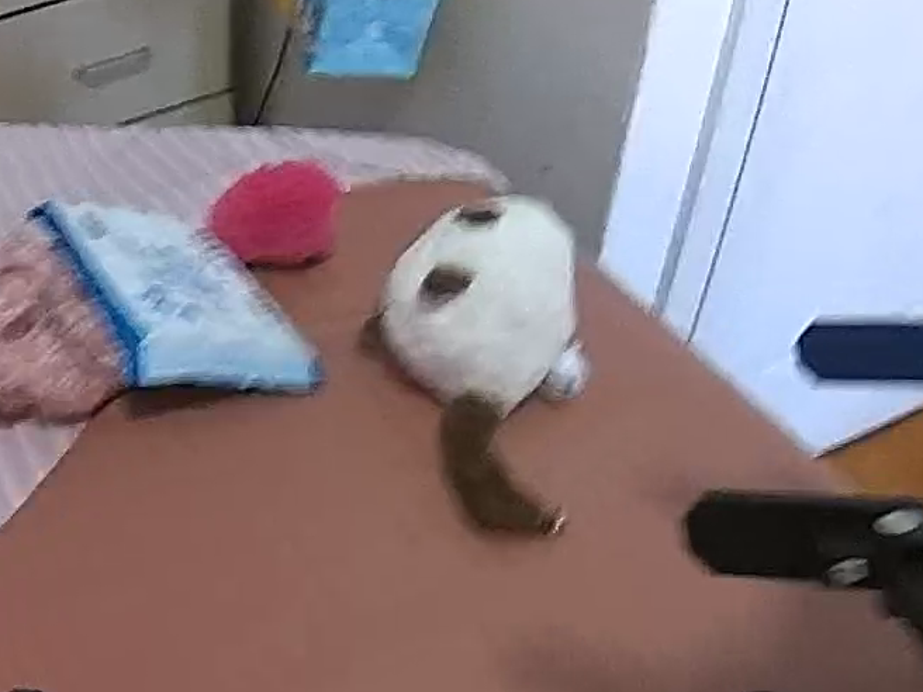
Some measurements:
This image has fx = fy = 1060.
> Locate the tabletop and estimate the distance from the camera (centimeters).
(317,657), 33.3 cm
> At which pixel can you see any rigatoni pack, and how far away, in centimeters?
I don't see any rigatoni pack in this image.
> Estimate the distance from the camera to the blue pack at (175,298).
It's roughly 40.1 cm from the lens.
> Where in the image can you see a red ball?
(275,218)
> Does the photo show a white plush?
yes
